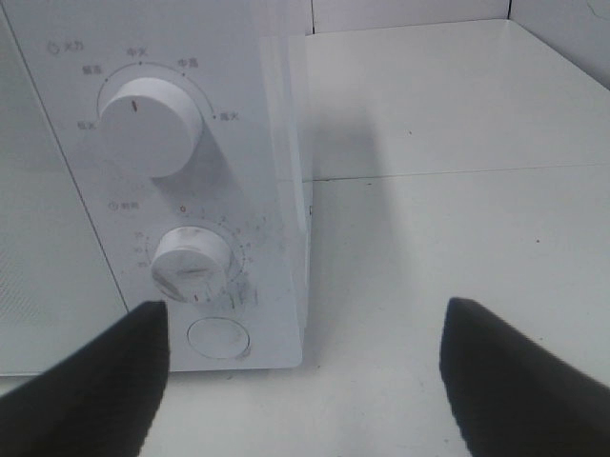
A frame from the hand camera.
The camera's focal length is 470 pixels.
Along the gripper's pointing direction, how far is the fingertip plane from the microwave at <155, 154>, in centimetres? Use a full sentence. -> The remaining forward travel before the fingers are even with the microwave at <155, 154> is 8.6 centimetres.
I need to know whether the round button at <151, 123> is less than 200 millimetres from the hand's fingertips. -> yep
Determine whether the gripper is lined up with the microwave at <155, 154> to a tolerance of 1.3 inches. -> nope
